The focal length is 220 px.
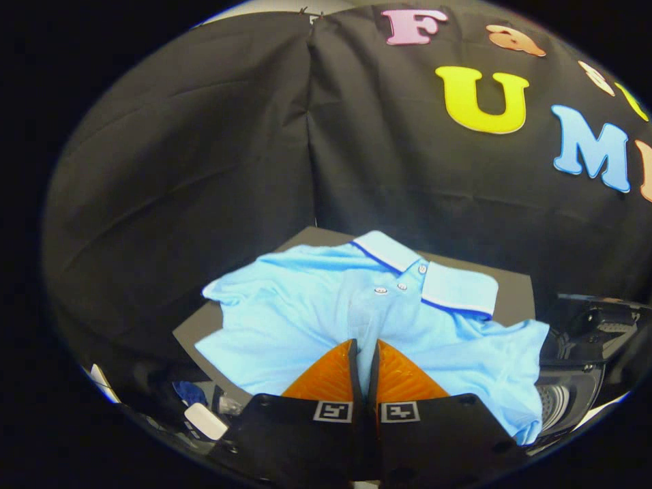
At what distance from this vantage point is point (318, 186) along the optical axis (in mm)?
850

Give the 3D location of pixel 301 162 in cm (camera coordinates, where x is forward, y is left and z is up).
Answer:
(78.2, 10.1, 34.7)

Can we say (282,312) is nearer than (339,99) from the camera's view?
Yes

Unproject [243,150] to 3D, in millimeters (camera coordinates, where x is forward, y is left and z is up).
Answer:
(641, 286, 350)

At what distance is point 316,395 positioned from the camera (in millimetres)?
76

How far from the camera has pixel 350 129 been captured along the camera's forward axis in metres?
0.70

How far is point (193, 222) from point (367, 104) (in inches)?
28.58

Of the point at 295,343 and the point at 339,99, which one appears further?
the point at 339,99

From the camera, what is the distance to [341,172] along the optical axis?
796 mm

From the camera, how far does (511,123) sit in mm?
431

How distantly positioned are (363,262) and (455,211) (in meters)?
0.61

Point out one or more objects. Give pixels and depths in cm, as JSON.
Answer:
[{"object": "dark grey flat counter", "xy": [512, 294], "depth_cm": 20.0}]

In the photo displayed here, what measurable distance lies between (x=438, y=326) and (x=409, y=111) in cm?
76.3

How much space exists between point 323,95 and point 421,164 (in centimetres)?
48.1

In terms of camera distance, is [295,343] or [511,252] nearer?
[295,343]

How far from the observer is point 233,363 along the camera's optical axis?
171mm

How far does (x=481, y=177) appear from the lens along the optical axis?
589 mm

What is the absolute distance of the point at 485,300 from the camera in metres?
0.18
